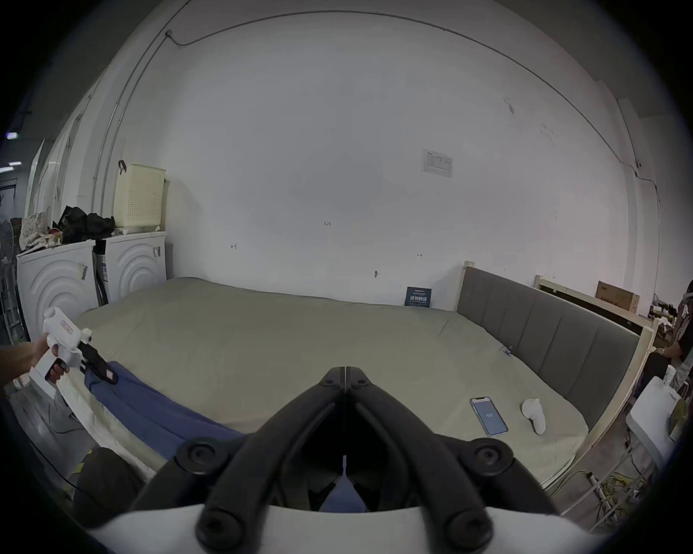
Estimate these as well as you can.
How far are pixel (488, 234) and pixel (235, 128) from each other?
A: 1.341 m
B: 1.977 m
Answer:
B
How far are pixel (357, 183) and pixel (397, 329) from each other?
A: 0.891 m
B: 0.533 m
Answer:
A
How far are pixel (359, 268) and pixel (479, 331) from each other?
A: 0.456 m
B: 0.263 m
C: 0.789 m
D: 1.367 m
Answer:
C
Which is nearer to the camera, would you say: pixel (509, 312) or pixel (359, 268)?
A: pixel (509, 312)
B: pixel (359, 268)
Answer:
A
How far from the camera would you say pixel (397, 329) is?
A: 0.915 m
B: 1.524 m
Answer:
A
Camera-to-pixel (357, 183) range?
A: 2.414 m
B: 1.210 m
Answer:
B
Could you check which is nearer to the camera, pixel (235, 128) or pixel (479, 331)?
A: pixel (479, 331)
B: pixel (235, 128)
Answer:
A
